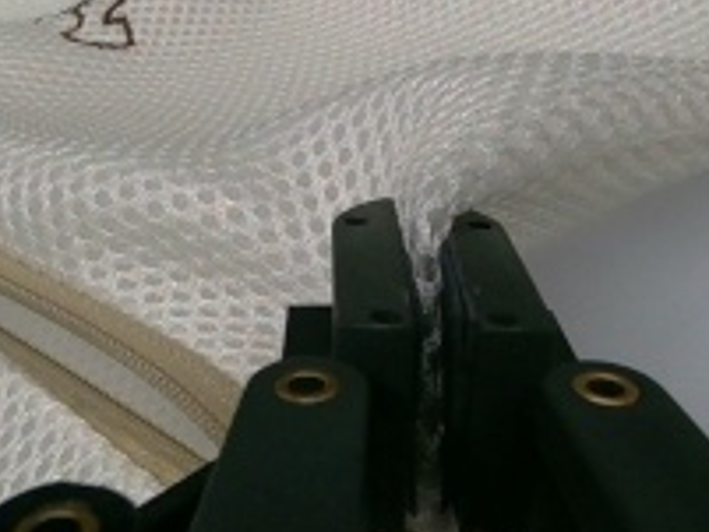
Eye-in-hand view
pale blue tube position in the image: Not in this picture
distance camera to the surface at 97,364: 139 millimetres
the surface at 287,438 camera depth: 64 millimetres
zipper pixel: 1,301
